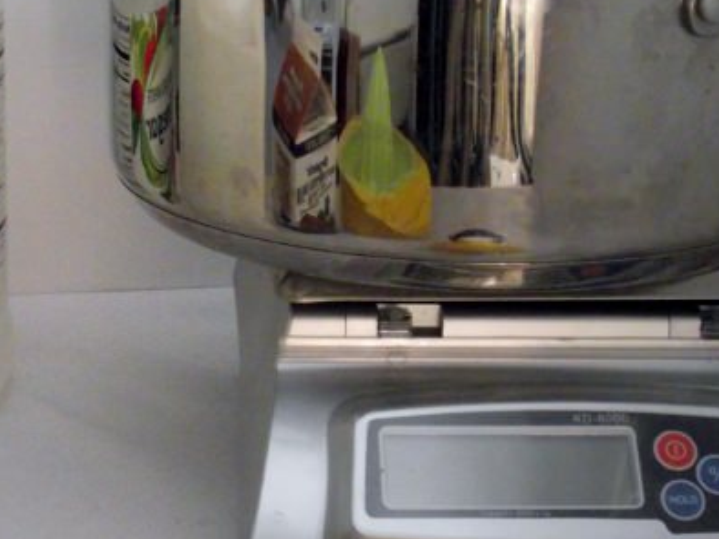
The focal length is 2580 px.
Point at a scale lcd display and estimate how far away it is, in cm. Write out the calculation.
Position in the image: (508, 468)
Opposite edges: (378, 466), (639, 472)
Size in pixels = sqrt((639 - 378)^2 + (472 - 466)^2) = 261 px
Actual size: about 7.4 cm
Depth = focal length * actual size / size in pixels = 2580 * 7.4 / 261 = 73.1 cm
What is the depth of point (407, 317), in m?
0.754
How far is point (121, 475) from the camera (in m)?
0.822
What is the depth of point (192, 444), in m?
0.843
